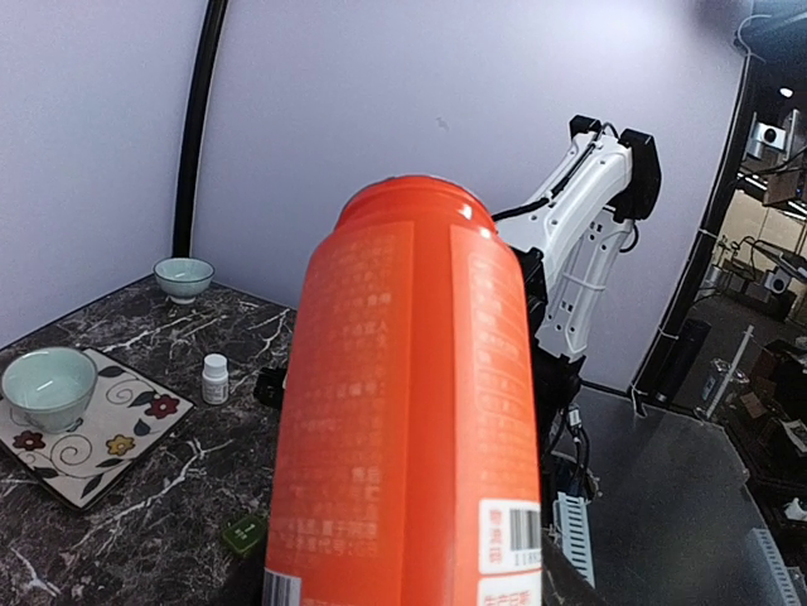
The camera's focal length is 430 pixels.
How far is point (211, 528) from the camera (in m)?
0.351
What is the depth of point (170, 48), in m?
0.654
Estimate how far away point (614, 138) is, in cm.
38.3
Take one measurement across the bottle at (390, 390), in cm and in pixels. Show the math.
Real span ≈ 4.5 cm
Edges: (285, 390), (532, 390)
Span in the image = 532 - 285 = 247 px
